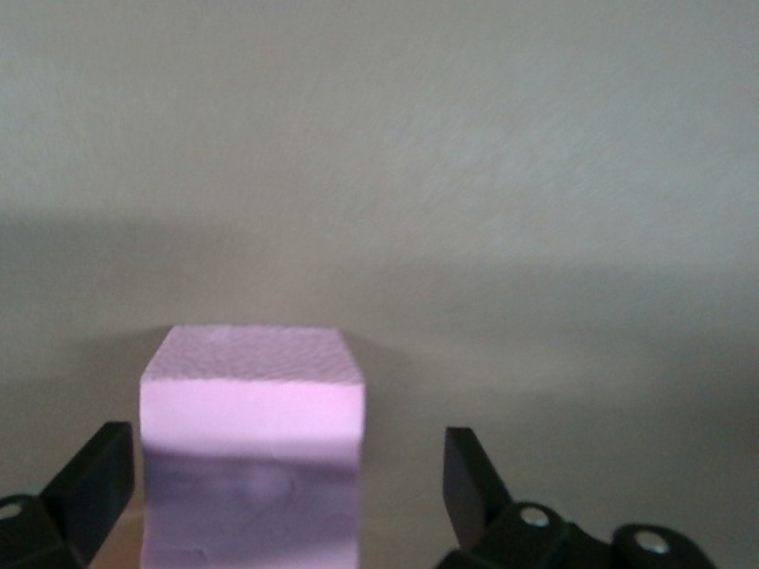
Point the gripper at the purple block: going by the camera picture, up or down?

Up

